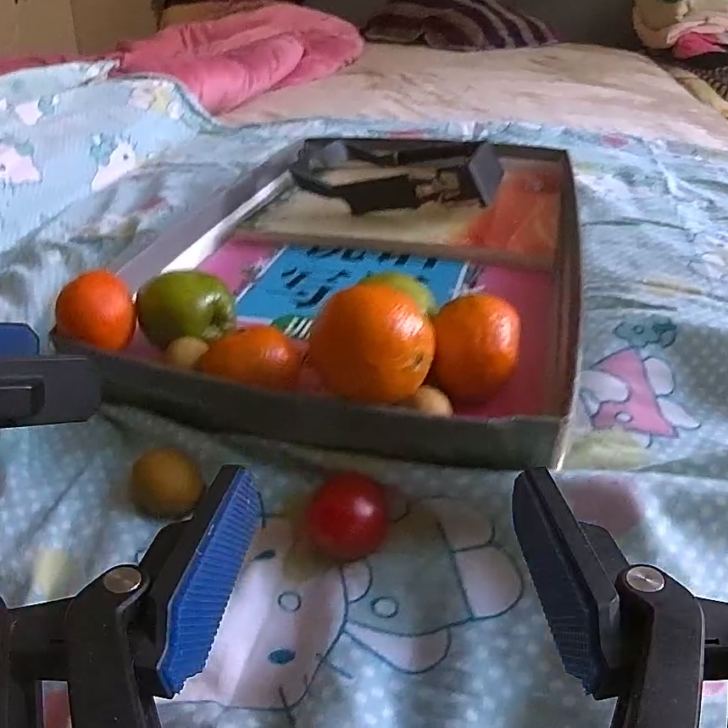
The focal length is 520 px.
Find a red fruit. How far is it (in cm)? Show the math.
Location: (347, 514)
Edge pixels: (308, 496), (385, 538)
Size in pixels = sqrt((385 - 308)**2 + (538 - 496)**2) = 88 px
Actual size ~ 2.8 cm
Depth = focal length * actual size / size in pixels = 520 * 2.8 / 88 = 16.5 cm
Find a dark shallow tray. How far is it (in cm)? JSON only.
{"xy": [536, 438], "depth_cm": 15.3}
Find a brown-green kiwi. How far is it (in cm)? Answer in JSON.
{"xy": [164, 480], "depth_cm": 16.7}
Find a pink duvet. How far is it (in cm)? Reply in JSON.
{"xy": [246, 57], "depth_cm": 82.6}
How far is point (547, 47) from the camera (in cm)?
142.2
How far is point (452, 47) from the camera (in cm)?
135.8
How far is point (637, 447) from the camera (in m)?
0.184
